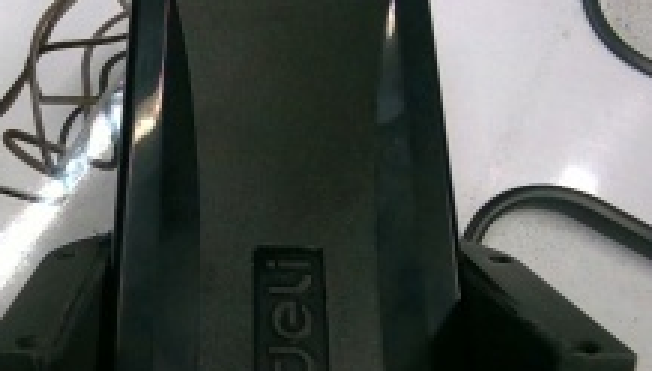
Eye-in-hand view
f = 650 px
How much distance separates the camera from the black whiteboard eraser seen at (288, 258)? About 8.1 cm.
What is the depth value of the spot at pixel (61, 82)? About 12.8 cm.
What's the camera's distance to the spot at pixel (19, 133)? About 12.2 cm.
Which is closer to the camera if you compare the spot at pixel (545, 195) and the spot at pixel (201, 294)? The spot at pixel (201, 294).
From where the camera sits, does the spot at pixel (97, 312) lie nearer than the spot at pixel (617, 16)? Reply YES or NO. YES.
